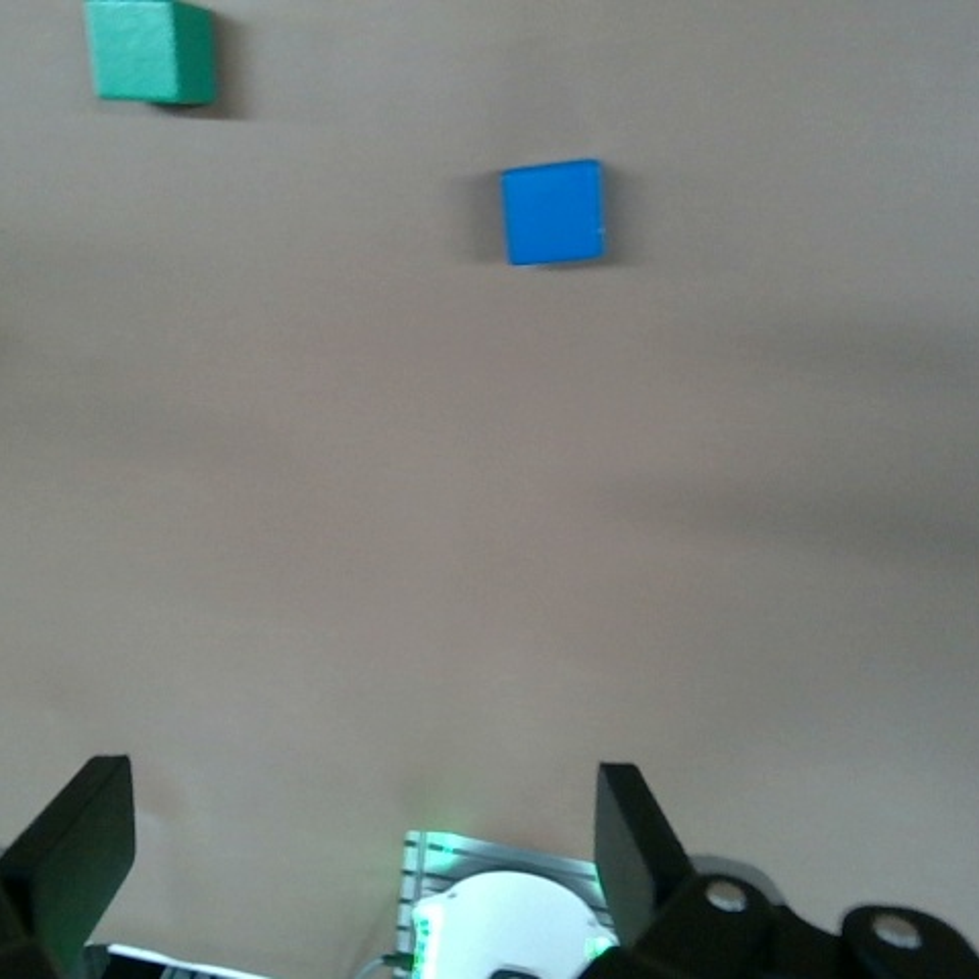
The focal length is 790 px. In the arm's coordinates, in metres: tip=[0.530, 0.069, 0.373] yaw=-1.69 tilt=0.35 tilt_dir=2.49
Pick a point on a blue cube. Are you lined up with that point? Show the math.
Blue cube: at (553, 198)
Where the gripper would land: (507, 353)
Gap right in the image ≈ 0.026 m
Gap up in the image ≈ 0.096 m
Image right, in the arm's axes = (cos(yaw), sin(yaw)) = (cos(-1.69), sin(-1.69)) = (-0.119, -0.993)
Image up, in the arm's axes = (-sin(yaw), cos(yaw)) = (0.993, -0.119)
Move = gap right × image right + gap up × image up = 0.026 × (-0.119, -0.993) + 0.096 × (0.993, -0.119) = (0.092, -0.037) m
Goal = tip + move = (0.530, 0.069) + (0.092, -0.037) = (0.622, 0.032) m
Distance to move = √(0.092² + (-0.037)²) = 0.099 m
Lined up (within 0.02 m)? 0.099 ≥ 0.02, so no
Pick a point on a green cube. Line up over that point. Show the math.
Green cube: at (149, 45)
Where the gripper would land: (507, 353)
Gap right in the image ≈ -0.190 m
Gap up in the image ≈ 0.174 m
Image right, in the arm's axes = (cos(yaw), sin(yaw)) = (cos(-1.69), sin(-1.69)) = (-0.119, -0.993)
Image up, in the arm's axes = (-sin(yaw), cos(yaw)) = (0.993, -0.119)
Move = gap right × image right + gap up × image up = -0.190 × (-0.119, -0.993) + 0.174 × (0.993, -0.119) = (0.195, 0.168) m
Goal = tip + move = (0.530, 0.069) + (0.195, 0.168) = (0.725, 0.237) m
Distance to move = √(0.195² + 0.168²) = 0.257 m
Lined up to begin with (within 0.02 m)? 0.257 ≥ 0.02, so no
